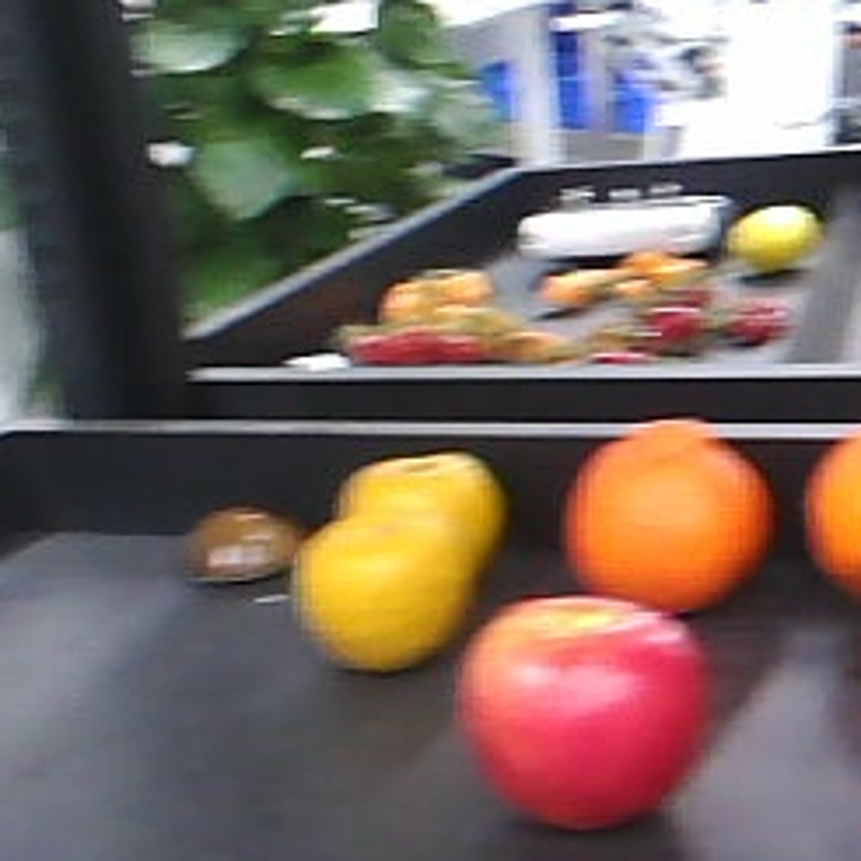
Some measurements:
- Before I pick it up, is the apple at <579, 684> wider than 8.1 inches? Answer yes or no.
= No.
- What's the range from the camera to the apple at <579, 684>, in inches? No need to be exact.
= 26
